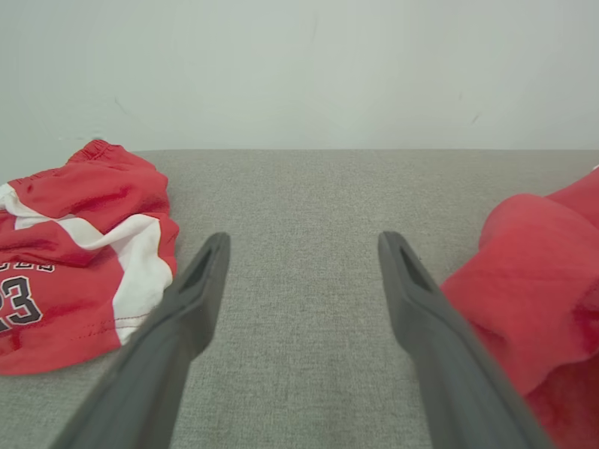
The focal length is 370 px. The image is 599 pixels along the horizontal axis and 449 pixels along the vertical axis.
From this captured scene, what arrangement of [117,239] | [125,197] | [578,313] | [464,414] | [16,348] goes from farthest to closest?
[125,197], [117,239], [16,348], [578,313], [464,414]

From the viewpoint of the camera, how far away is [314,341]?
0.679 feet

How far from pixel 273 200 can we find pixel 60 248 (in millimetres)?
173

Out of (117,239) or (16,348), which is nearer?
(16,348)

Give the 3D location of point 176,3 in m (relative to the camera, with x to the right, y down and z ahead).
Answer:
(-0.181, -0.326, 0.528)

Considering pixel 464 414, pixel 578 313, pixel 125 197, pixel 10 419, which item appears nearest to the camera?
pixel 464 414

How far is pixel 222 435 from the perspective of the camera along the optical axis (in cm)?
16.8

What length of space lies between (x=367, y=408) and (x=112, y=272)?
173 millimetres

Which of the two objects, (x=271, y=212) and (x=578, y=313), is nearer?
(x=578, y=313)

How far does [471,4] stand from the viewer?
0.523 meters

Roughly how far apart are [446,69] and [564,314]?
1.754 feet

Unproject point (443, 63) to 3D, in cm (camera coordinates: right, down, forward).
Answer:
(22.5, -25.2, 56.3)

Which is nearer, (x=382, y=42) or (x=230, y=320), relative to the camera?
(x=230, y=320)

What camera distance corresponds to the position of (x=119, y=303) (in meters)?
0.205

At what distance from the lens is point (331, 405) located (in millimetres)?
179

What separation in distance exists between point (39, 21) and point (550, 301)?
71.8 centimetres

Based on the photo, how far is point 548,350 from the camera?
0.422 feet

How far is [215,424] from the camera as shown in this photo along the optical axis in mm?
172

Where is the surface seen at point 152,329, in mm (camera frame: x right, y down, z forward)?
(-30, 21, 72)

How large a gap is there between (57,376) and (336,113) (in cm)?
53.0

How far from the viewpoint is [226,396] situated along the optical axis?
0.599 feet

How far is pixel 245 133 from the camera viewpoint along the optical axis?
62.2cm

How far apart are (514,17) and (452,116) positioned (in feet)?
0.524
